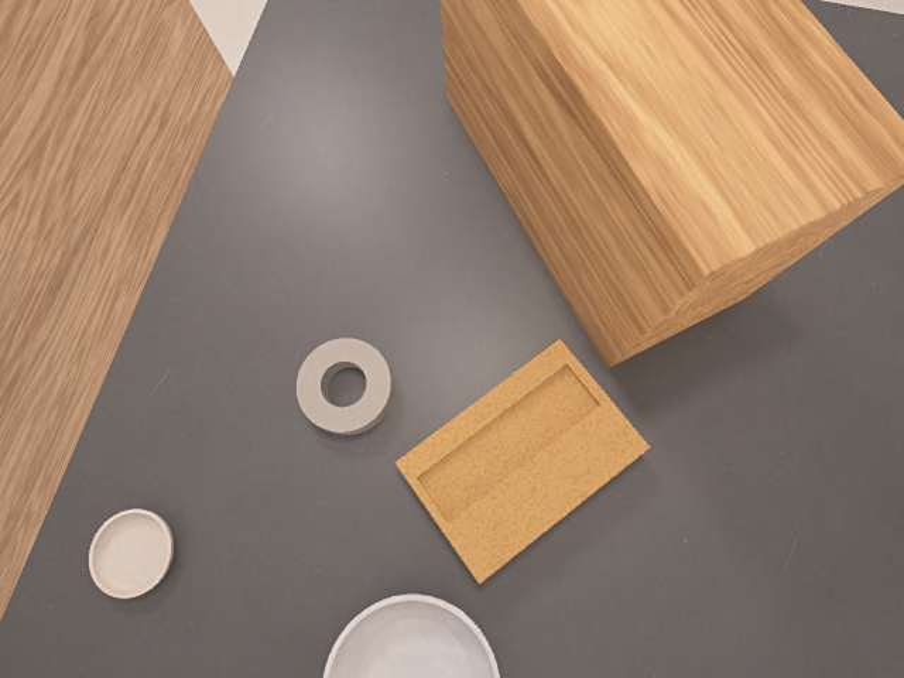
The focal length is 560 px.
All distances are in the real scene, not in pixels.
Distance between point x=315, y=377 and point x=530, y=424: 0.149m
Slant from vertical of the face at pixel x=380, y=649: 90 deg
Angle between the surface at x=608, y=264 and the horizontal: 90 deg
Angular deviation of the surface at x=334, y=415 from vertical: 90 deg
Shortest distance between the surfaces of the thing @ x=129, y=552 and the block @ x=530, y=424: 0.157m
